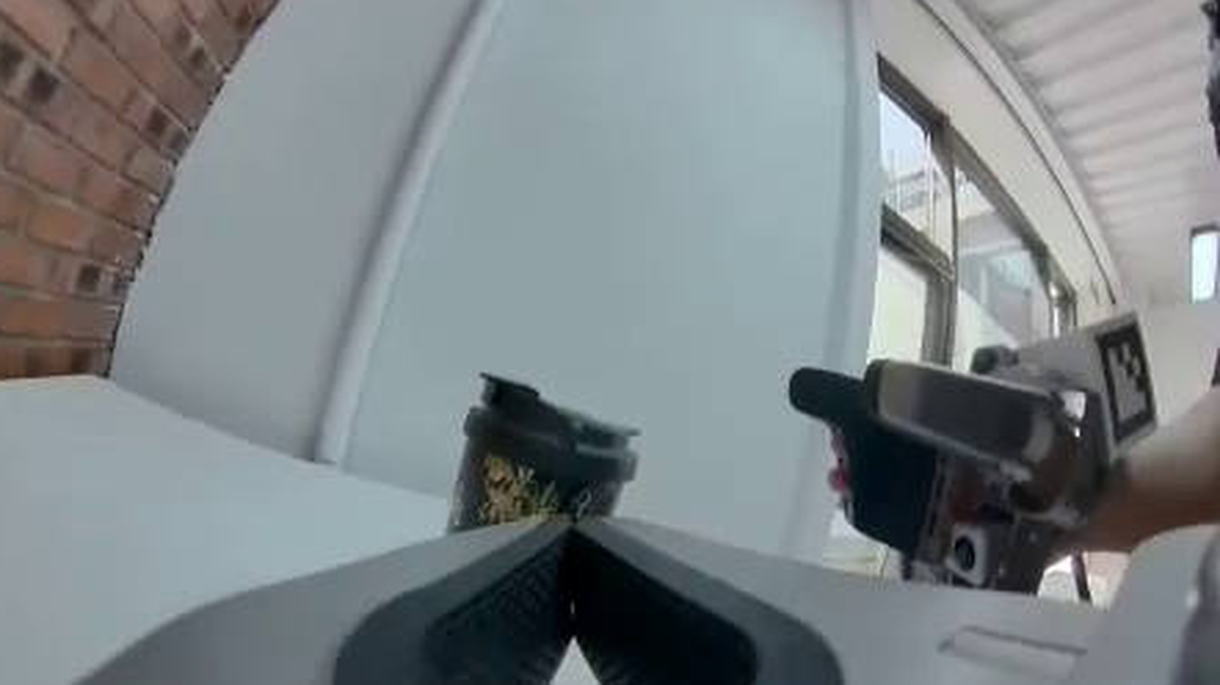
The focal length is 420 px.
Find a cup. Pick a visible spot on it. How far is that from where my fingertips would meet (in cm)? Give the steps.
Where the fingertips would meet: pixel (591, 506), depth ≈ 11.0 cm
Cup: pixel (542, 454), depth ≈ 16.8 cm
Ahead = object depth − fingertip depth = 16.8 − 11.0 = 5.8 cm
Right of the fingertips ≈ -1.6 cm
Down from the fingertips ≈ 0.5 cm
Distance = √(ahead² + right² + down²) = √(5.8² + (-1.6)² + 0.5²) = 6.0 cm
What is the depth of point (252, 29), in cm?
53.9
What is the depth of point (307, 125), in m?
0.57
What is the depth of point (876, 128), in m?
0.91
